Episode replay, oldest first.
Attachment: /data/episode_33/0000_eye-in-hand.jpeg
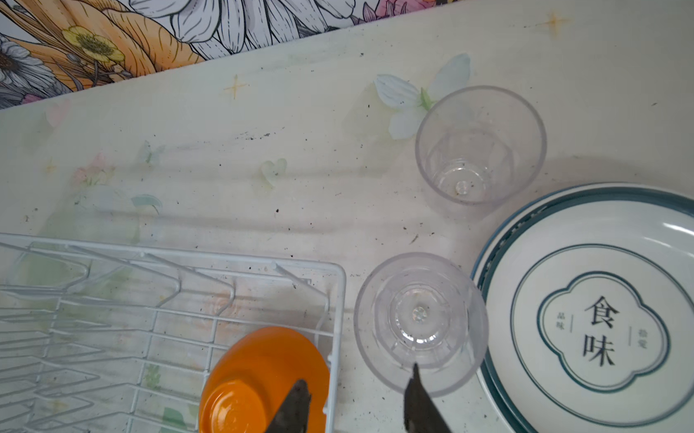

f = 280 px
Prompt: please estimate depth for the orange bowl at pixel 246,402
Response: Roughly 7.7 inches from the viewpoint.

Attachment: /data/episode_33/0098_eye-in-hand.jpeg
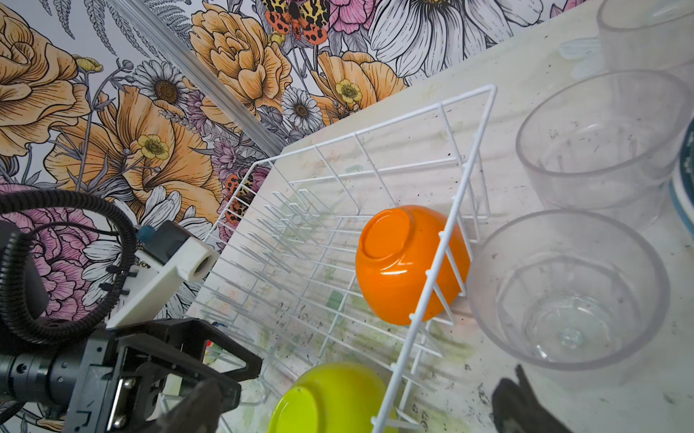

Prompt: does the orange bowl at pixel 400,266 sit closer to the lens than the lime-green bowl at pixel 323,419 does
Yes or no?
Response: No.

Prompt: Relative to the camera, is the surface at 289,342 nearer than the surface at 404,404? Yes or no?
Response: No.

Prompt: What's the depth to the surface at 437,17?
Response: Approximately 19.1 inches.

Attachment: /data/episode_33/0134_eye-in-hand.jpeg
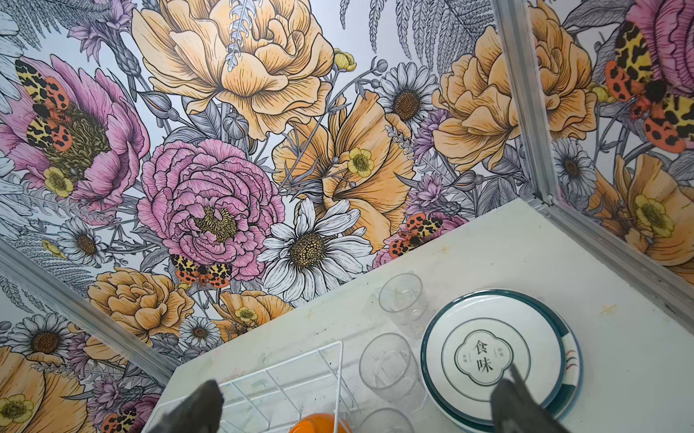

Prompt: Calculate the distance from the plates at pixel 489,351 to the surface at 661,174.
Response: Looks like 12.4 inches.

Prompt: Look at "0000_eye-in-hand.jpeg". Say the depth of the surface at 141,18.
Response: Around 15.2 inches.

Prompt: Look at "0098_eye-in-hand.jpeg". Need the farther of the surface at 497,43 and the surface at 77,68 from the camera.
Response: The surface at 77,68 is the more distant one.

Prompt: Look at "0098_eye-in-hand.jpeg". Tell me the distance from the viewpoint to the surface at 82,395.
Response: Roughly 6.6 inches.

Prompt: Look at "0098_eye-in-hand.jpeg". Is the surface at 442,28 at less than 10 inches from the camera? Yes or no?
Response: No.

